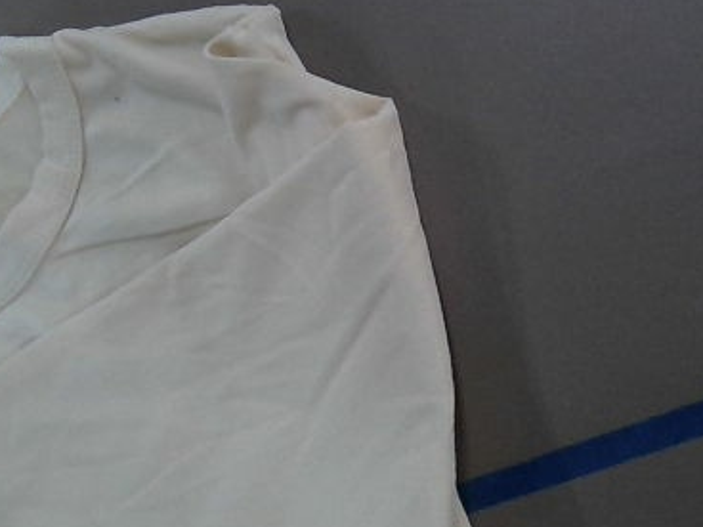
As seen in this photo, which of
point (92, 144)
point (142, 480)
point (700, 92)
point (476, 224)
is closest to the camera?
point (700, 92)

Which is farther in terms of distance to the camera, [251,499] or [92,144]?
[92,144]

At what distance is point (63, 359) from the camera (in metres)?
0.325

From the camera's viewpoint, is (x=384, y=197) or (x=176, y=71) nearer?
(x=384, y=197)

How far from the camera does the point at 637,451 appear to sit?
0.261 m

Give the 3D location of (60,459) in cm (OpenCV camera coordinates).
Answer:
(-10.2, 6.9, 32.0)

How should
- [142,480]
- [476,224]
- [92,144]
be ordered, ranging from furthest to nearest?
[92,144] > [142,480] > [476,224]

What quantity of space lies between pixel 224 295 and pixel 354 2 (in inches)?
4.25

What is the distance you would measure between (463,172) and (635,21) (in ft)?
0.230

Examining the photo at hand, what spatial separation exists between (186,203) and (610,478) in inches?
6.63

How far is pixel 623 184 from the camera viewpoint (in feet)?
0.869

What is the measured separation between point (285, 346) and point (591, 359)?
3.83 inches

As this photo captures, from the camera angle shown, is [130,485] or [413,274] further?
[130,485]

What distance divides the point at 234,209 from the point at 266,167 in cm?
2.2

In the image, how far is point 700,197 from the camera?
0.257 metres

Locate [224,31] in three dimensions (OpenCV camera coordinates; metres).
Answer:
(-0.044, -0.081, 0.310)

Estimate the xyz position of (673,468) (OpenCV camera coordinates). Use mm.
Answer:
(95, 61, 258)

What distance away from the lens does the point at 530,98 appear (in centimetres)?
27.6

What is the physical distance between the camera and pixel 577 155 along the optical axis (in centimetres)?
27.0

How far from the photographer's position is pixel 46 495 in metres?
0.321

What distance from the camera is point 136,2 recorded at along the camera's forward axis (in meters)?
0.326

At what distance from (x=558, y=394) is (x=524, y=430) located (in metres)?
0.016

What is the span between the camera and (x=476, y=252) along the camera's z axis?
0.280 metres
